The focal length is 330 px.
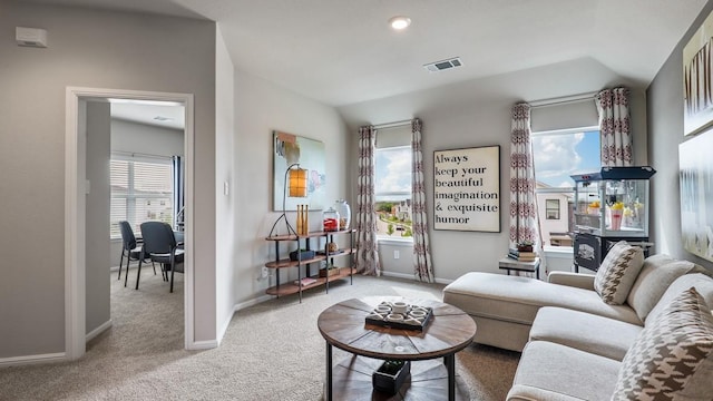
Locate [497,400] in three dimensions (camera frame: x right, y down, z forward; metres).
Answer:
(0.82, 1.17, 1.94)

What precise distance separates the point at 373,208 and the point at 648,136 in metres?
3.34

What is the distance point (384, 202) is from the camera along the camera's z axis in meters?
5.33

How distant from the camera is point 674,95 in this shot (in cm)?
252

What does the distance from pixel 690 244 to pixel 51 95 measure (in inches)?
177

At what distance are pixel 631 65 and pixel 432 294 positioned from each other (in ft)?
9.98

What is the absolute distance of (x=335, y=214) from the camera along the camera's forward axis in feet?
15.0

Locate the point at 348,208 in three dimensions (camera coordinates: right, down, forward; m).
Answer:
(-0.12, 0.12, 4.72)

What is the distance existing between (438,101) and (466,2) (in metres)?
2.07

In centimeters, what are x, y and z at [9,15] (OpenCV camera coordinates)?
(-249, -133, 238)

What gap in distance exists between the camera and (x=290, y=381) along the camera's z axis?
2.17 meters

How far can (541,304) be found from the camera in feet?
7.70

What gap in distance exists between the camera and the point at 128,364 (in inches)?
94.2

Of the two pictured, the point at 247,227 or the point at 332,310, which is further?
the point at 247,227

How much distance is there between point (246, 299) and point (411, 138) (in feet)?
10.2

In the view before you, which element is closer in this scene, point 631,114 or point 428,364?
point 428,364

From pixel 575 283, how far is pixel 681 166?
1102 millimetres

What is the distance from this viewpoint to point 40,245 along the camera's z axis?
7.97 ft

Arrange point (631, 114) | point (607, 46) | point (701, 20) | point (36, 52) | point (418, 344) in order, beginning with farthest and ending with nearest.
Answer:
point (631, 114), point (607, 46), point (36, 52), point (701, 20), point (418, 344)

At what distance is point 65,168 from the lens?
2.46 metres

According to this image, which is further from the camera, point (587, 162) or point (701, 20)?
point (587, 162)

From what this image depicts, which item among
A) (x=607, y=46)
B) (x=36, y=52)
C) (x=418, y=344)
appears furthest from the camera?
(x=607, y=46)

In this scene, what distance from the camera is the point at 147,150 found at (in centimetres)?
617
